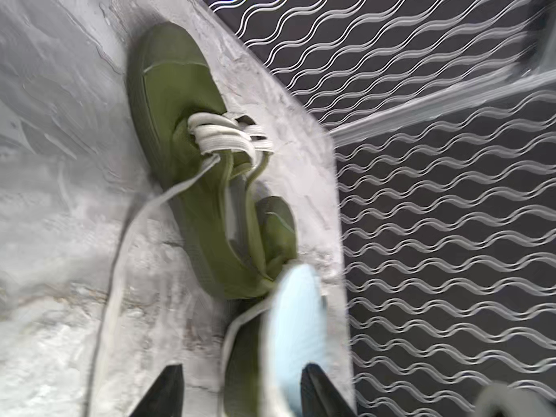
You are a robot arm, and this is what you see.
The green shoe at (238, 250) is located 181 millimeters from the end effector's fingertips.
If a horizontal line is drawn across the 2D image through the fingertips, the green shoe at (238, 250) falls above it.
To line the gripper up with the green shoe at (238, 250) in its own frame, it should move 6 millimeters left and 53 millimeters down.
